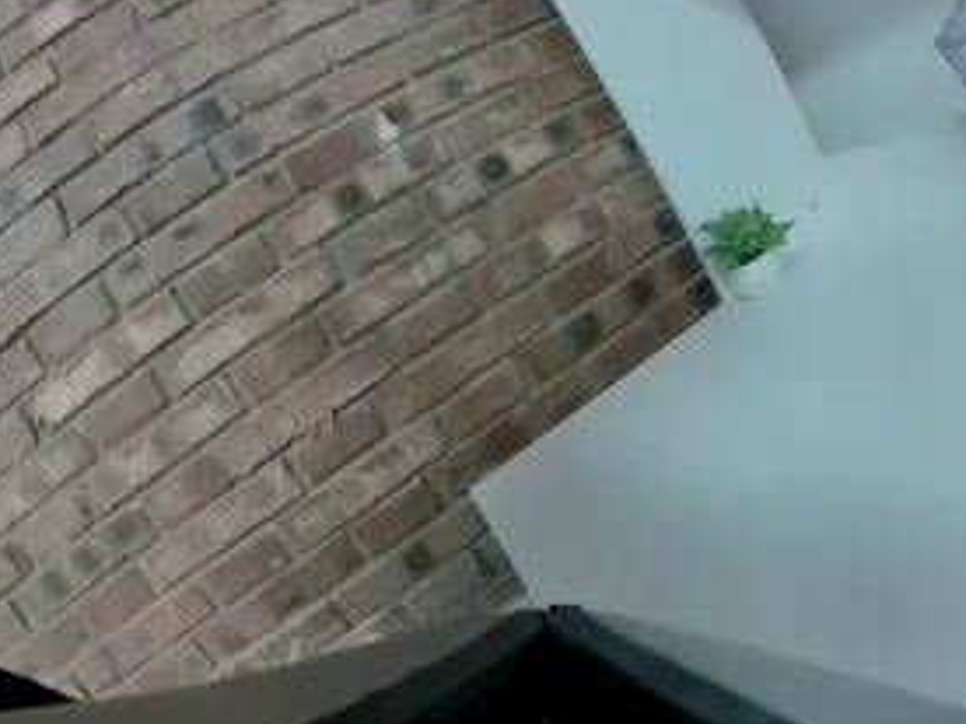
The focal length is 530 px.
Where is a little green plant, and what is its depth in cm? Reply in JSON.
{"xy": [740, 239], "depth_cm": 53.2}
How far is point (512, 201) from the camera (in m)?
0.65
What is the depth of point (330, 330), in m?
0.58
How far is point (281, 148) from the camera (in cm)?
55.5
